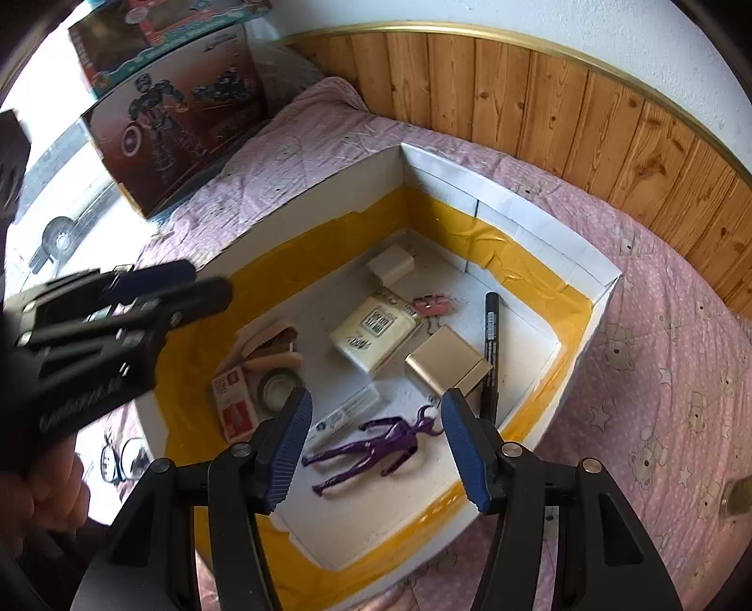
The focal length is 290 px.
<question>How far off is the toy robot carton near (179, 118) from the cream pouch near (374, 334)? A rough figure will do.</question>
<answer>Approximately 0.67 m.</answer>
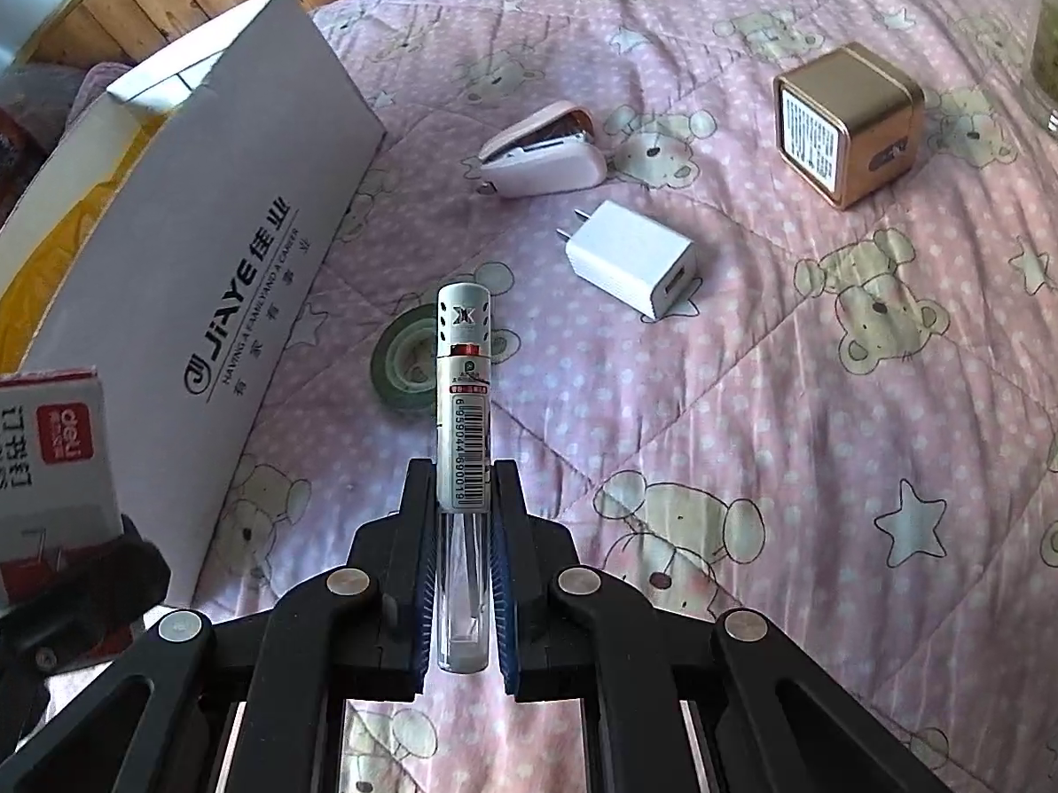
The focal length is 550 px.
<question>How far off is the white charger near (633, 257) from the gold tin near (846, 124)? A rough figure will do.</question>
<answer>Approximately 0.10 m.</answer>
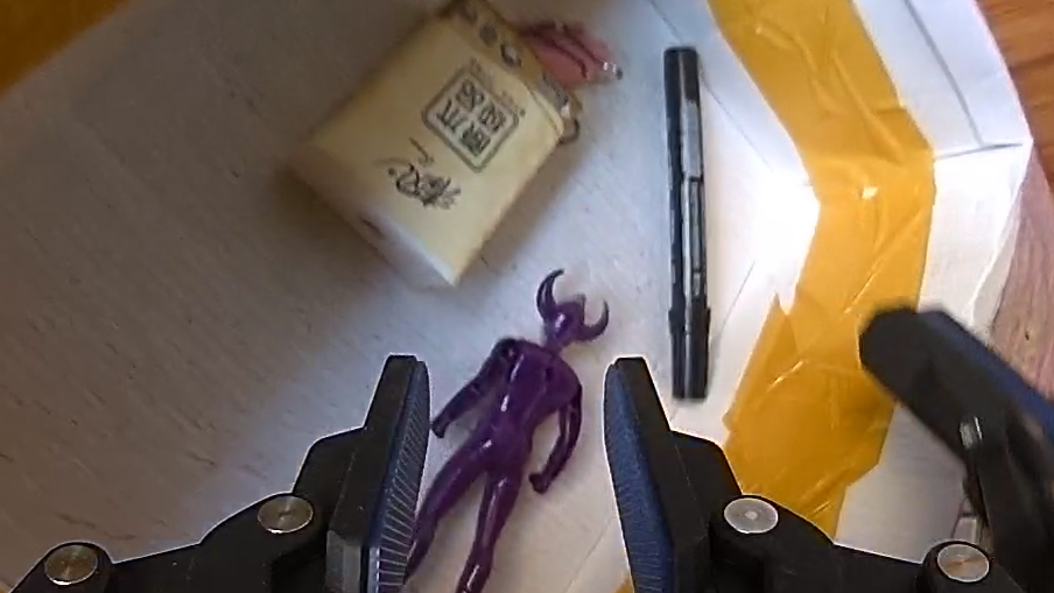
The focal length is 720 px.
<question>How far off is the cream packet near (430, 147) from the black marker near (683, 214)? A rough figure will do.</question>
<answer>Approximately 0.11 m.</answer>
